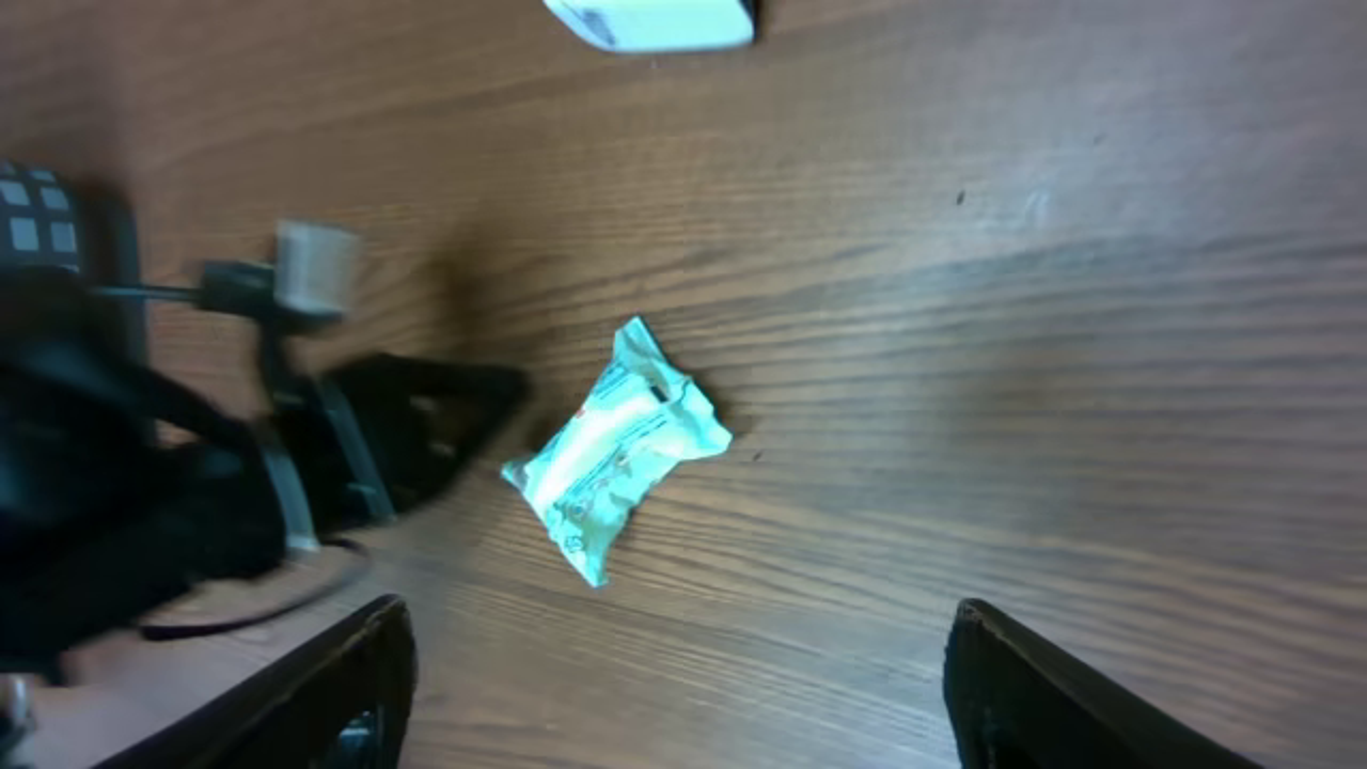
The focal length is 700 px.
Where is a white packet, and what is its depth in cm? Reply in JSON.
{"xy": [643, 426], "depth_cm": 33.6}
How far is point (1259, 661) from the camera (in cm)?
25.5
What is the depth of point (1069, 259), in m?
0.268
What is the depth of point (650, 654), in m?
0.378
